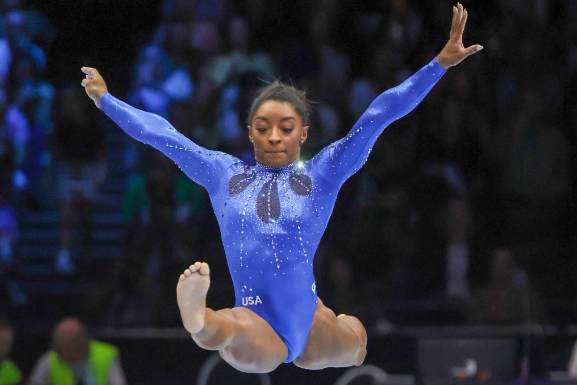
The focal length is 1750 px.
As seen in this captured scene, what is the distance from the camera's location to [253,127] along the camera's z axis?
761 centimetres

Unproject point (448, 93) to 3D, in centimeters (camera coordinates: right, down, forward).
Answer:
(130, -81, 1425)

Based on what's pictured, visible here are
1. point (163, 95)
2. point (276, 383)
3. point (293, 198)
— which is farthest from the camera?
point (163, 95)

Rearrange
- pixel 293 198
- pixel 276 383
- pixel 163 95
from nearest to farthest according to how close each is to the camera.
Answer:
pixel 293 198
pixel 276 383
pixel 163 95

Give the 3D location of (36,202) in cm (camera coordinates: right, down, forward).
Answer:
(-221, 8, 1531)

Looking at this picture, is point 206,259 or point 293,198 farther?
point 206,259

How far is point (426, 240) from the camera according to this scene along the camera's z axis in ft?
44.2

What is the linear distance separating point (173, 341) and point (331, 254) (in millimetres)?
1738

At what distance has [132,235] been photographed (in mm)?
13602

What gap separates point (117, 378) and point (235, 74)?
3.31 meters

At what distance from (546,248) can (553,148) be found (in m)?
0.82

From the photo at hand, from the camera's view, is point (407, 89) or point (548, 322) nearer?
point (407, 89)

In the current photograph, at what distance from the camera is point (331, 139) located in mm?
13570

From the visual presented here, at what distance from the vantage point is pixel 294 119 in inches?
299

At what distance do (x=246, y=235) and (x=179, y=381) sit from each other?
467 centimetres

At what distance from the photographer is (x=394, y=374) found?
11922mm

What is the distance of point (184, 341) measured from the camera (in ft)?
39.0

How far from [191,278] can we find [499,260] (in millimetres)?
6846

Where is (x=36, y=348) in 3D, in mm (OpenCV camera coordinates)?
(-1761, 1084, 12180)

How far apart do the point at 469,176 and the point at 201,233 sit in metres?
2.23

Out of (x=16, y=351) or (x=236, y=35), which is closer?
(x=16, y=351)

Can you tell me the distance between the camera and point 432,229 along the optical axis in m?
13.6

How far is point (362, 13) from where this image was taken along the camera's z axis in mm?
15273
